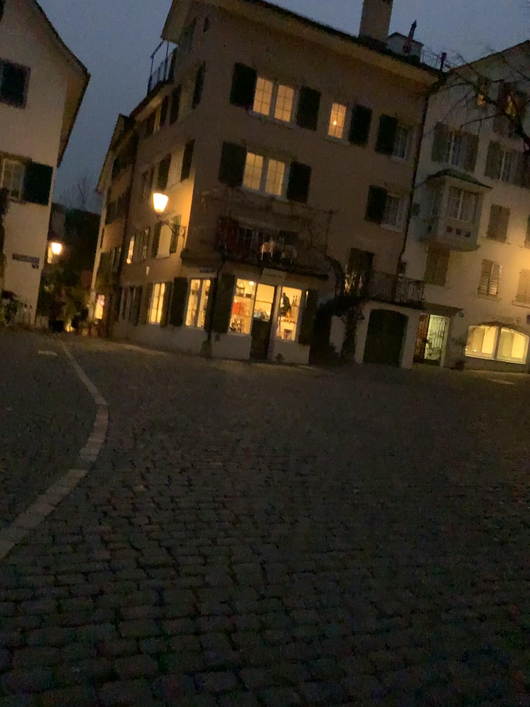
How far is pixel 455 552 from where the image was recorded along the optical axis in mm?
3658

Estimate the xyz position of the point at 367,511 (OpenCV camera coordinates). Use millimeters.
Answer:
(750, 1200, 4285)

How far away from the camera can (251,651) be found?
7.52ft

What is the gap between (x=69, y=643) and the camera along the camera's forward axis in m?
2.19

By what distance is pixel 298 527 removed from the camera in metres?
3.76

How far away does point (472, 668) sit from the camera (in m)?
2.36

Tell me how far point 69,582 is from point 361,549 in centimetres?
170

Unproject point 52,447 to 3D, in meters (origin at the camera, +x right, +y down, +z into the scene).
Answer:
(-1.70, 0.82, 4.74)

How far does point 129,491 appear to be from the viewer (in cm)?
401

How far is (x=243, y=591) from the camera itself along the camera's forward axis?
110 inches

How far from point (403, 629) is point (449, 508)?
7.04 ft

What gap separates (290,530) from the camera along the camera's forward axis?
12.1ft

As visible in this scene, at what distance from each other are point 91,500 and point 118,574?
1051 millimetres

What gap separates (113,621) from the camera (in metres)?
2.38

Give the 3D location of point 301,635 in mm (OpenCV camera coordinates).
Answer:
(154, 1208, 2461)
